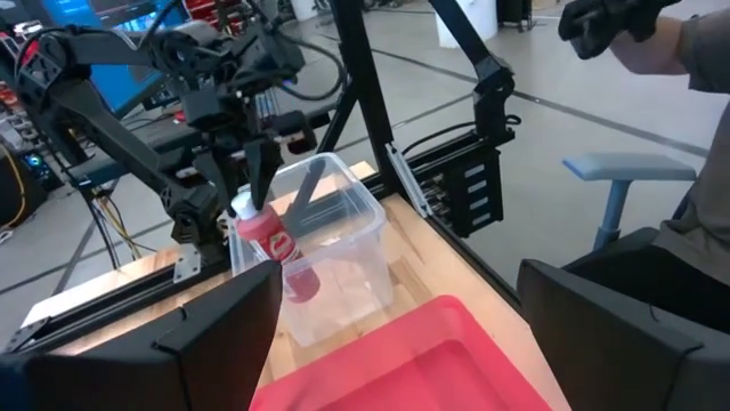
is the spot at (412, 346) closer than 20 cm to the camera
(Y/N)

N

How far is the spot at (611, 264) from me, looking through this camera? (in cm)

66.7 cm

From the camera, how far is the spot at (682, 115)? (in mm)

2127 mm

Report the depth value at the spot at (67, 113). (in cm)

53.5 cm

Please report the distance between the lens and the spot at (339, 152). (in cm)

299.3 cm

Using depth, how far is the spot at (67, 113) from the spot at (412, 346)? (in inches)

23.0 in

